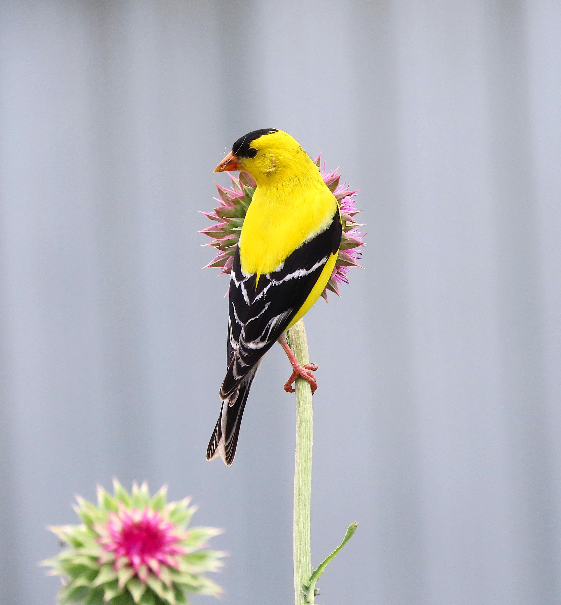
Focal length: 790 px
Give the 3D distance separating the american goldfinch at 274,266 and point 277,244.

8 millimetres

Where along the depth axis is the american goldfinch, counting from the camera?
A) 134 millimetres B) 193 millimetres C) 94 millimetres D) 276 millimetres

D)

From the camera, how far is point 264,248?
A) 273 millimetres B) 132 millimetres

A)

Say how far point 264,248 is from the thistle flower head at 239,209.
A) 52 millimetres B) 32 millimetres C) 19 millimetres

C)

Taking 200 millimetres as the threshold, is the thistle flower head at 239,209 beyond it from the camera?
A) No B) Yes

B)

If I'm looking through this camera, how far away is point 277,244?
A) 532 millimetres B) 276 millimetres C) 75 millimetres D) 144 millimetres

B)

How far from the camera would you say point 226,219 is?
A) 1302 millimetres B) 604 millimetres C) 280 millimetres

C)

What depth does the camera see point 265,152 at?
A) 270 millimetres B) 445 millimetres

A)

